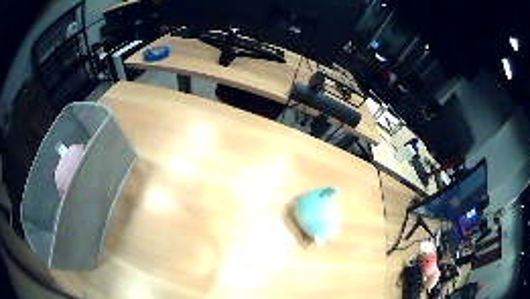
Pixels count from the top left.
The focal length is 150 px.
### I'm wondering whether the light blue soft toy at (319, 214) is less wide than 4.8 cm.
No

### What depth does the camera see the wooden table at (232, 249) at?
The depth is 31 cm.

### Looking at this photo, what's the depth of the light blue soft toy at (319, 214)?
31 cm, roughly.

